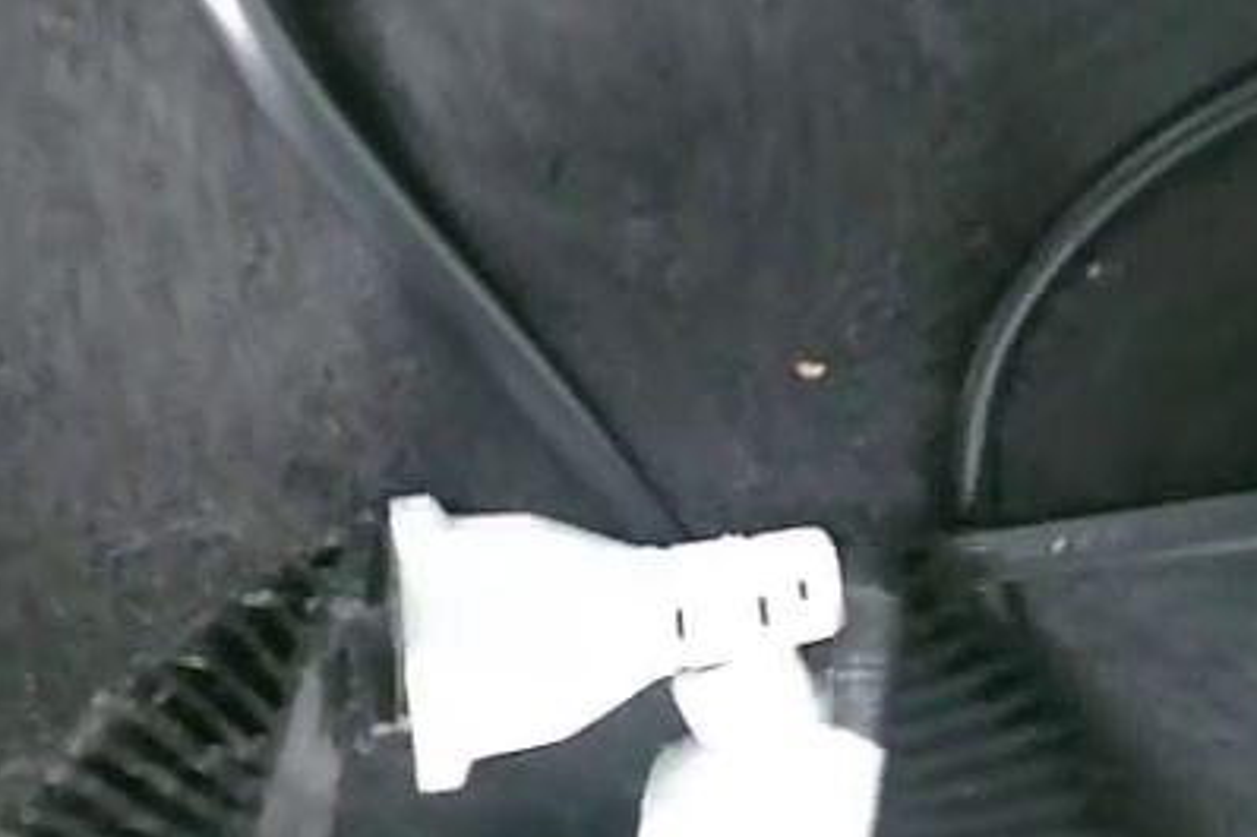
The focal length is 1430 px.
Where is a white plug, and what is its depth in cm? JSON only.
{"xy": [535, 623], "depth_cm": 11.6}
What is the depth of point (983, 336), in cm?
11.6
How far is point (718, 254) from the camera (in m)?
0.113
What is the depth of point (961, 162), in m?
0.109
